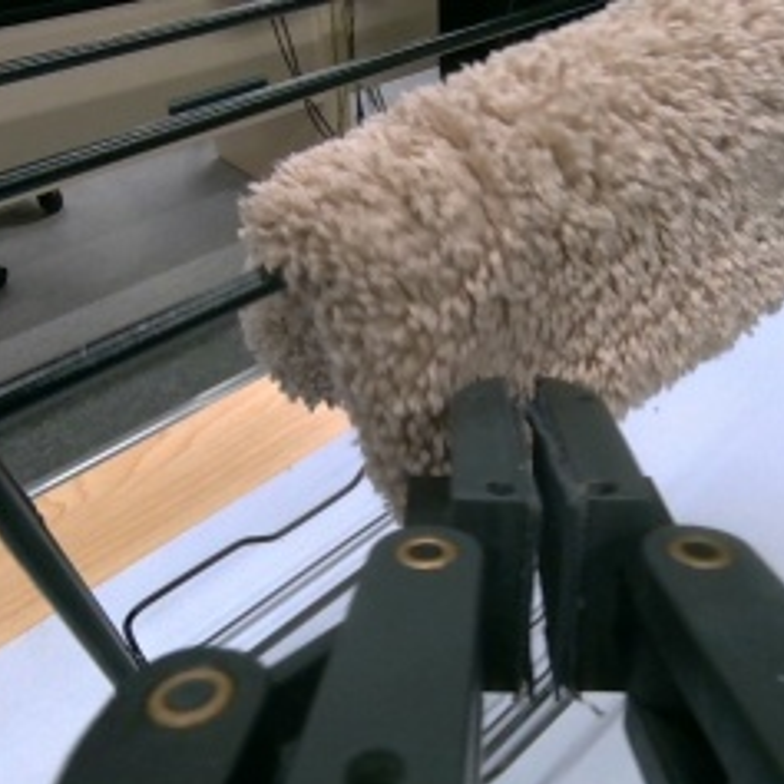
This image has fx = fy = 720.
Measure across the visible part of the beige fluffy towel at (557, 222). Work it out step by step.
True size ≈ 6.6 cm
Edges: (481, 64), (642, 398)
Apparent size = √((642 − 481)² + (398 − 64)²) = 371 px
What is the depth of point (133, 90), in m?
1.25
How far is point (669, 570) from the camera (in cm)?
6.7
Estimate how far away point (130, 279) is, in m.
1.58
